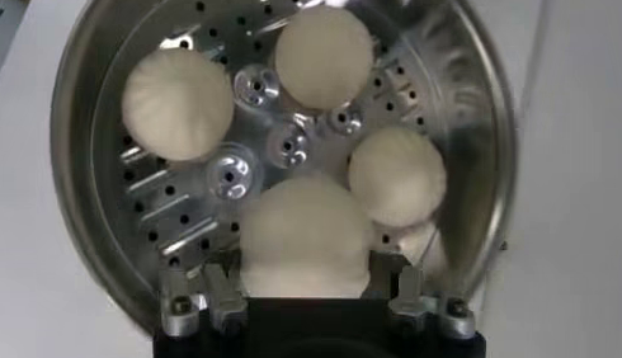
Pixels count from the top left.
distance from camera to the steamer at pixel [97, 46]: 0.24 meters
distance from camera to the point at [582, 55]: 0.57 meters
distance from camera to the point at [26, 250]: 0.39 meters
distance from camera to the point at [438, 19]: 0.30 meters
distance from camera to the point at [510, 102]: 0.29 meters
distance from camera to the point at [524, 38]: 0.58 meters
